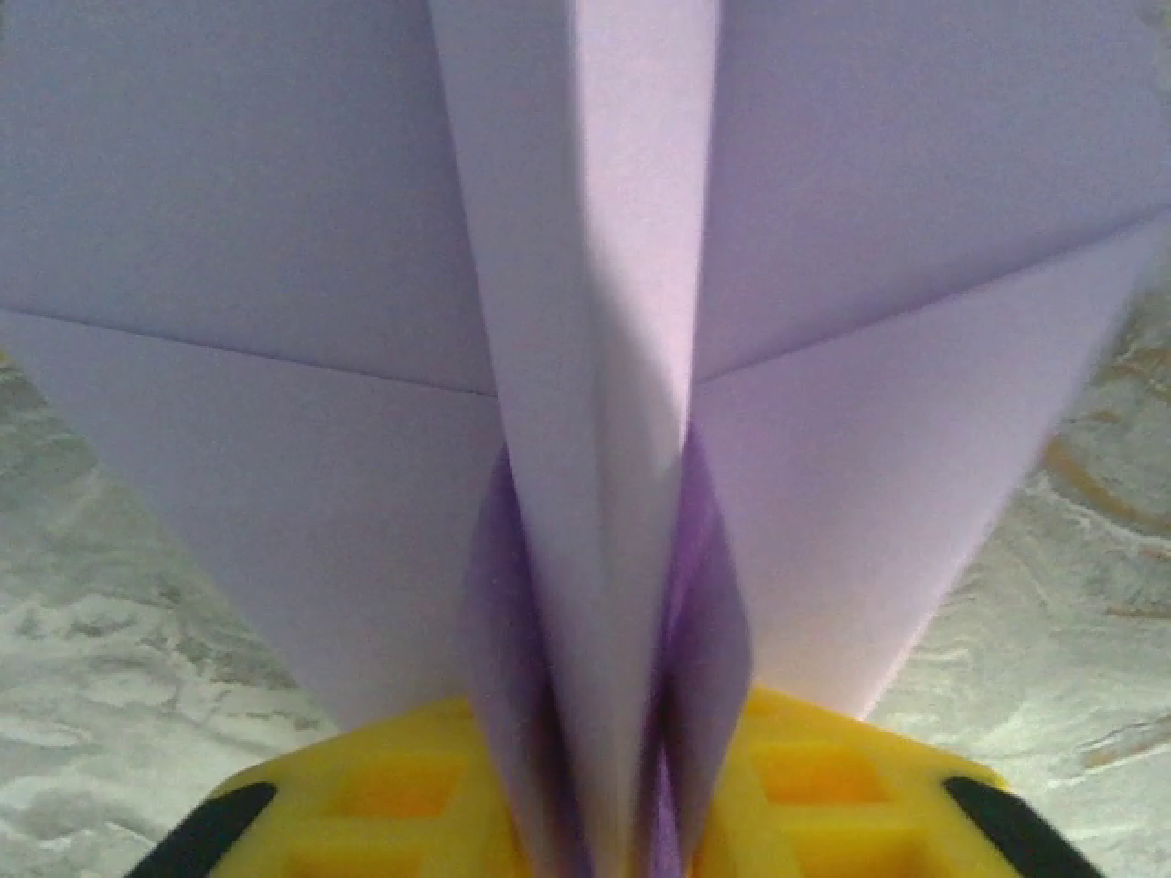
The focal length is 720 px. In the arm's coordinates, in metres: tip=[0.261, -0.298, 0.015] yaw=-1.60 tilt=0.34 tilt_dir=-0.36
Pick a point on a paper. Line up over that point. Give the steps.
Paper: pixel (332, 255)
Spot straight below the gripper: (604, 710)
Offset right in the image ≈ -0.032 m
Offset up in the image ≈ 0.057 m
Image right, in the arm's axes = (cos(yaw), sin(yaw)) = (cos(-1.60), sin(-1.60)) = (-0.029, -1.000)
Image up, in the arm's axes = (-sin(yaw), cos(yaw)) = (1.000, -0.029)
Move = offset right * image right + offset up * image up = -0.032 * (-0.029, -1.000) + 0.057 * (1.000, -0.029) = (0.058, 0.030) m
Goal = tip + move = (0.261, -0.298) + (0.058, 0.030) = (0.319, -0.268) m
Distance to move = sqrt(0.058^2 + 0.030^2) = 0.065 m
Already lined up (within 0.02 m)? 0.065 >= 0.02, so no
